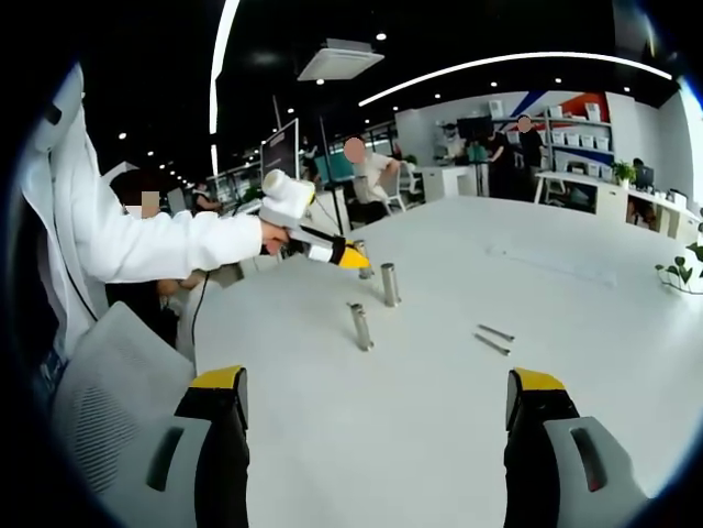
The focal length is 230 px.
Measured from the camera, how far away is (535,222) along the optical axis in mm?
567

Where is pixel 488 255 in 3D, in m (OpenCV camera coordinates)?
(0.254, -0.029, 0.436)

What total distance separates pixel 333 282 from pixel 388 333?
194mm

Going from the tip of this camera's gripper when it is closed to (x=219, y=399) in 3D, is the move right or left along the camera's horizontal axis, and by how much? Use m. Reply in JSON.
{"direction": "left", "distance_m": 0.062}

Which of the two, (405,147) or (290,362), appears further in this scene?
(405,147)

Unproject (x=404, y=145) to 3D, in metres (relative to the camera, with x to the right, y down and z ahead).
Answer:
(0.948, -2.977, 5.003)

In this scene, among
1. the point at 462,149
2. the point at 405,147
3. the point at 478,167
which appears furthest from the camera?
the point at 405,147

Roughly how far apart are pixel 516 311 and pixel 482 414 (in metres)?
0.166

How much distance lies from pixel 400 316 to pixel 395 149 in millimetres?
5653

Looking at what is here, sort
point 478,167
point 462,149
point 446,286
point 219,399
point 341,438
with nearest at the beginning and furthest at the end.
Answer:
point 219,399
point 341,438
point 446,286
point 478,167
point 462,149

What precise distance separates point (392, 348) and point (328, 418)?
0.377 feet

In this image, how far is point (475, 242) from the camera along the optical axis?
508 mm

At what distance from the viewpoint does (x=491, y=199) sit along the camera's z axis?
90.6cm

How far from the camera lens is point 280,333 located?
33.0 cm

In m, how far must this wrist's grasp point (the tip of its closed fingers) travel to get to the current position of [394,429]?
0.095

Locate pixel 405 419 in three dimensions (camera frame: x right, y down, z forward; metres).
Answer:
(0.037, 0.136, 0.179)

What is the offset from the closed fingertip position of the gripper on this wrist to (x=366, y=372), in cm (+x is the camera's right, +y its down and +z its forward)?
(-0.3, 5.1, 11.6)

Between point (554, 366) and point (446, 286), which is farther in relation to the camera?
point (446, 286)

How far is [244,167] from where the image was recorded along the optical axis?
13.658ft

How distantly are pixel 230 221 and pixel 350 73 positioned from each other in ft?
12.015

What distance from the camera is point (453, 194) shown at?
3.312 m

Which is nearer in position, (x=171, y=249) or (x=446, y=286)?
(x=171, y=249)

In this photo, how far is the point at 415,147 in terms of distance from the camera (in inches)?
192.96

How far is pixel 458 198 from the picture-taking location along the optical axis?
100.1 cm

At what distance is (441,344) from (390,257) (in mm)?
284

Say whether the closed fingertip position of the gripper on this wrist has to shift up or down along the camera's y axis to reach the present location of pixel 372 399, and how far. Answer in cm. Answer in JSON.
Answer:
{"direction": "down", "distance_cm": 6.7}

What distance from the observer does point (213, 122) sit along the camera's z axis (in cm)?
280.9
